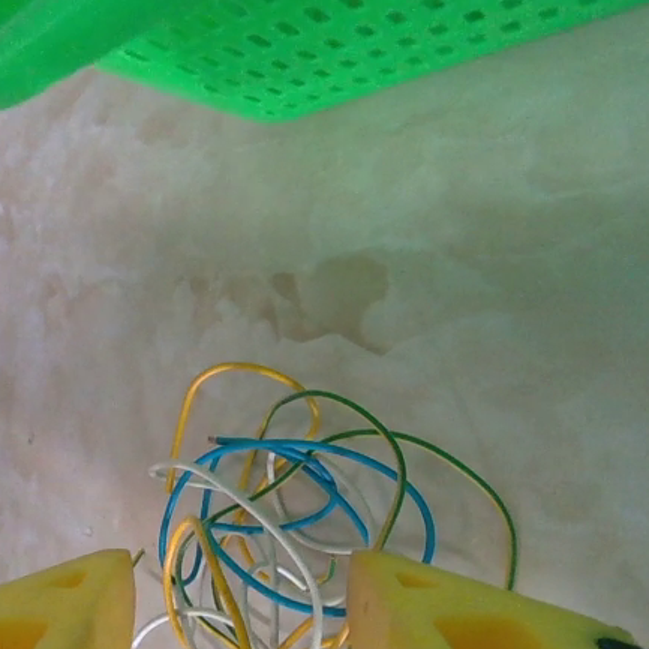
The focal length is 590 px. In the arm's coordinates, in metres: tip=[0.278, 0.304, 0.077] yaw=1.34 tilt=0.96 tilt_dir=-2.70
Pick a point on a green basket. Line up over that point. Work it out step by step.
Green basket: pixel (257, 54)
Going straight down, the gripper lands at: (419, 553)
Error right in the image ~ -0.004 m
Error up in the image ~ 0.108 m
Image right, in the arm's axes = (cos(yaw), sin(yaw)) = (cos(1.34), sin(1.34)) = (0.229, 0.973)
Image up, in the arm's axes = (-sin(yaw), cos(yaw)) = (-0.973, 0.229)
Move = error right * image right + error up * image up = -0.004 * (0.229, 0.973) + 0.108 * (-0.973, 0.229) = (-0.106, 0.021) m
New position = tip + move = (0.278, 0.304) + (-0.106, 0.021) = (0.172, 0.325) m
Length of the move = sqrt((-0.106)**2 + 0.021**2) = 0.108 m
Lined up before moving (within 0.02 m)? 0.108 >= 0.02, so no
